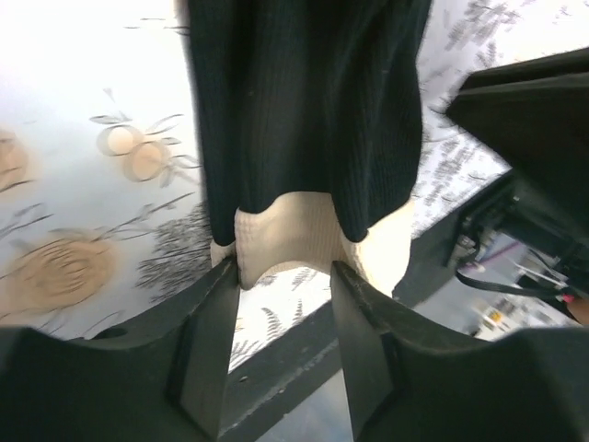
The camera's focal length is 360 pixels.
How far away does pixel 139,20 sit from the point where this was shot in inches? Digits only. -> 3.4
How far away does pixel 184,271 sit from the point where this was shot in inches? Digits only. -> 5.5
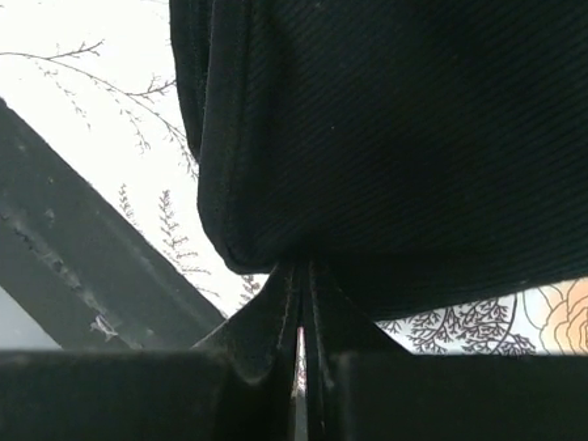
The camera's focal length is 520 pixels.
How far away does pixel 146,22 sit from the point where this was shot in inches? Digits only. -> 5.5
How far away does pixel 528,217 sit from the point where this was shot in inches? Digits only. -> 3.9
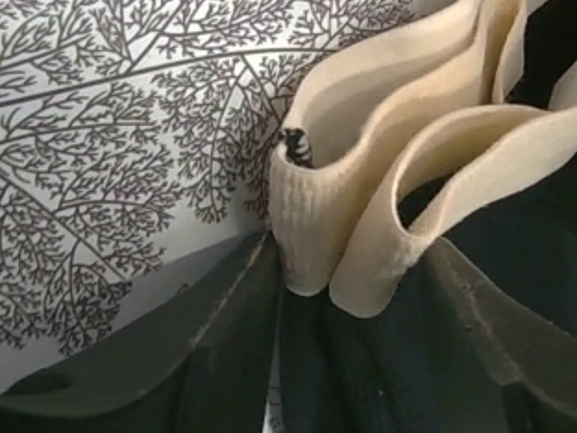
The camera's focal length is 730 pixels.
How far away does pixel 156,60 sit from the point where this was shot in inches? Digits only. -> 4.6
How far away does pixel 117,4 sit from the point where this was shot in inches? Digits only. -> 4.3
